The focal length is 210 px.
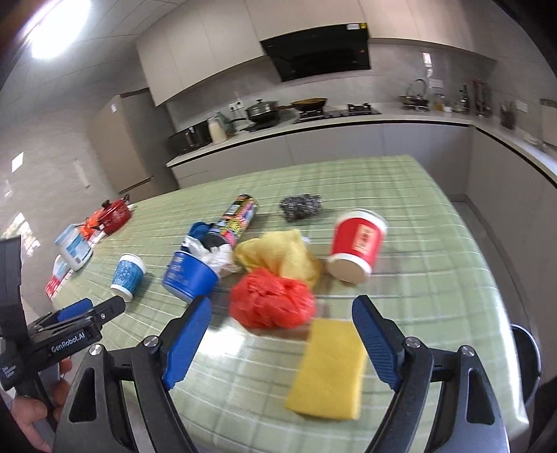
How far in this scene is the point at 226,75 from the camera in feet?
5.690

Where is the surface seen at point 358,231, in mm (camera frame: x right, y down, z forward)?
(99, -11, 257)

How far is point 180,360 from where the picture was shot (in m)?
0.072

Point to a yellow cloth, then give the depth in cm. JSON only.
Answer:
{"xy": [278, 254], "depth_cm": 28.0}

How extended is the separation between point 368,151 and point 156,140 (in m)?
2.277

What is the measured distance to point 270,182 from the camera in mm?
585

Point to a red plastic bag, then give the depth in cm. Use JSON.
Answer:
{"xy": [272, 299], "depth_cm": 23.2}

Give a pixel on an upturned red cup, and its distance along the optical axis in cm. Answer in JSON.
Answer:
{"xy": [358, 244], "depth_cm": 24.7}

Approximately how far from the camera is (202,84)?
181.1cm

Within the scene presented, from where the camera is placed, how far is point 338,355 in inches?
7.23

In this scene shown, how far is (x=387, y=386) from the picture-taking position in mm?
154

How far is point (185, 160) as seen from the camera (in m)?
1.962

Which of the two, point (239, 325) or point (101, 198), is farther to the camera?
point (101, 198)

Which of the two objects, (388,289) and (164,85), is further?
(164,85)

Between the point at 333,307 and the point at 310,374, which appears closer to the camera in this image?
the point at 310,374

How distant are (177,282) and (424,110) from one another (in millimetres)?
2017

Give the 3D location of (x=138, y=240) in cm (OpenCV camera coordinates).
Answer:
(-43.1, 0.0, 55.6)

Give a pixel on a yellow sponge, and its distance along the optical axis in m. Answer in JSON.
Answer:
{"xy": [327, 369], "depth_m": 0.176}

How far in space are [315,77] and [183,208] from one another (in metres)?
1.827

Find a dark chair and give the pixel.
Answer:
[525,359]

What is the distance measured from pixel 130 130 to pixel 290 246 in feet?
8.082

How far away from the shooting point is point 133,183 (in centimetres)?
215.6

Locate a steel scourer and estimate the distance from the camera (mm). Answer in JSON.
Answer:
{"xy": [300, 206], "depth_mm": 390}
